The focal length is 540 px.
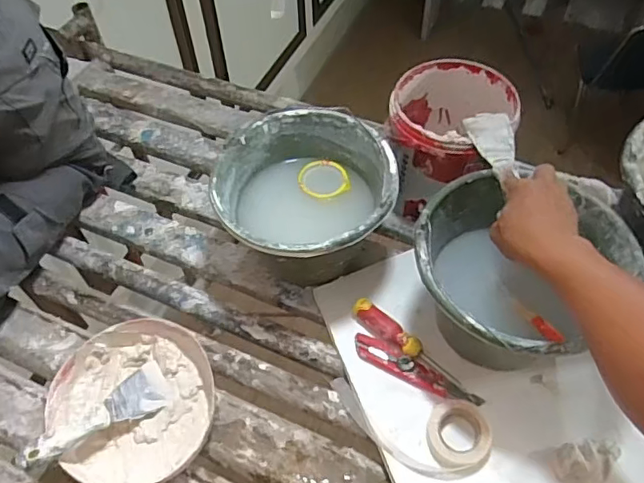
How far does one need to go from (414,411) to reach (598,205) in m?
0.33

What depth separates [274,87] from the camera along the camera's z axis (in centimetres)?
281.4

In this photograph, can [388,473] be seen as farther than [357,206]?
No

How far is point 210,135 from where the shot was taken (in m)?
1.00

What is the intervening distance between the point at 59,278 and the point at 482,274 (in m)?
0.62

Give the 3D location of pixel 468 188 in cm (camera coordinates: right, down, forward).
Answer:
(18.6, -6.8, 69.6)

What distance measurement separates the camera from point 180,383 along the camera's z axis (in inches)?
28.15

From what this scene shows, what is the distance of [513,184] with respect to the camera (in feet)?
2.00

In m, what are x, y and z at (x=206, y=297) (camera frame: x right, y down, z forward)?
(-0.170, 0.083, 0.793)

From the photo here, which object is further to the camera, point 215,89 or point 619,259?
point 215,89

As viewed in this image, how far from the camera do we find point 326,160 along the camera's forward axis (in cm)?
82.2

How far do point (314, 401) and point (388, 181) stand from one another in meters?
0.30

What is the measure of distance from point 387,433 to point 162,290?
38.2 cm

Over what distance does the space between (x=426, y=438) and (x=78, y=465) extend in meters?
0.42

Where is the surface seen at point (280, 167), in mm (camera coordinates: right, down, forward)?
(-63, -112, 813)

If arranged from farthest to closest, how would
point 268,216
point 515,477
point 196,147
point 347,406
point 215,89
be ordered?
point 215,89 > point 196,147 > point 268,216 > point 347,406 > point 515,477

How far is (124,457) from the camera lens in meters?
0.67

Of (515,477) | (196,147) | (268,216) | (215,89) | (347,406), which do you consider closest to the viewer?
(515,477)

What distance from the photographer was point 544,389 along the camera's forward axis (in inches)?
27.65

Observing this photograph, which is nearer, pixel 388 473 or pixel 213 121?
pixel 388 473

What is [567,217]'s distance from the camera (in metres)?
0.56

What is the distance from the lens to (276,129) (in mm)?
787

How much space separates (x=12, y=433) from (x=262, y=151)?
505 mm
